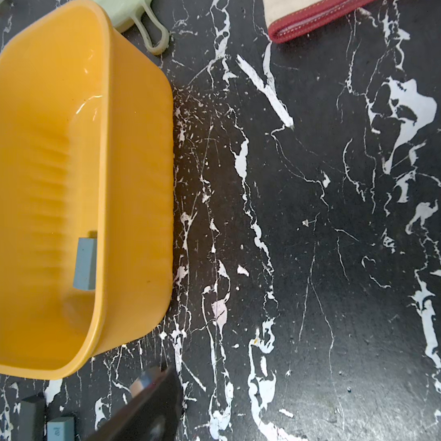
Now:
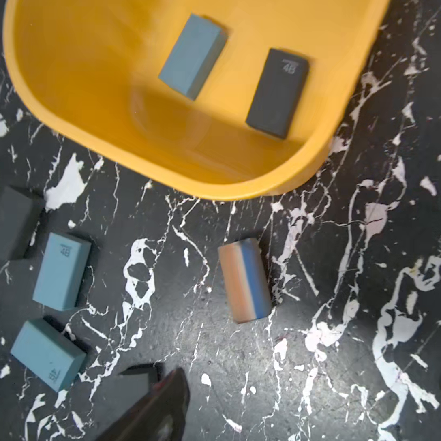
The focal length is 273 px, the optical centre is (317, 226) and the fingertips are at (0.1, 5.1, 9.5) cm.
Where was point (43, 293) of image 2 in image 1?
out of view
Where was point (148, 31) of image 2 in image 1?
[63, 259]
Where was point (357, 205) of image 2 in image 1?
[206, 309]
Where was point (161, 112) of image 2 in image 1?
[83, 306]
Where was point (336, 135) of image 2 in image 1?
[178, 266]
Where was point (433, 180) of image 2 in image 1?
[243, 265]
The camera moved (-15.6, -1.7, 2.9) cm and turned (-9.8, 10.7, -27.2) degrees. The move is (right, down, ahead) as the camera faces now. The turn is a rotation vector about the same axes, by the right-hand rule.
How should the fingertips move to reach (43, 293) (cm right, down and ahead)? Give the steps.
Match in image 1: out of view, so can't triangulate
Estimated depth ≈ 18.2 cm
Right of the camera ≈ -18.3 cm
Down from the camera ≈ 4.2 cm
From the fingertips = (right, down, depth) − fingertips = (-18.3, 4.2, 18.2) − (0.1, 5.1, 9.5) = (-18.4, -0.9, 8.7) cm
Between the fingers? no
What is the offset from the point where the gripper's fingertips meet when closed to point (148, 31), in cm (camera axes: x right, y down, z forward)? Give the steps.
Match in image 1: (63, 259)
Lens distortion: small
With the camera's turn undone = (63, 259) rotated by (9.8, -10.7, 27.2) degrees = (-35, 49)
Shift in x = -35 − 148 = -183 px
Pixels from centre = -35 − 317 = -352 px
Depth = (focal length × move right − pixels from centre × move ahead) ÷ shift = (273 × (-15.6) − (-352) × 2.9) ÷ (-183) = (-4258.8 − (-1020.8)) ÷ (-183) = -3238 ÷ (-183) = 17.7 cm
Right of the camera ≈ -10.9 cm
Down from the camera ≈ -11.8 cm
From the fingertips = (right, down, depth) − fingertips = (-10.9, -11.8, 17.7) − (0.1, 5.1, 9.5) = (-11.0, -16.9, 8.2) cm
Between the fingers? no
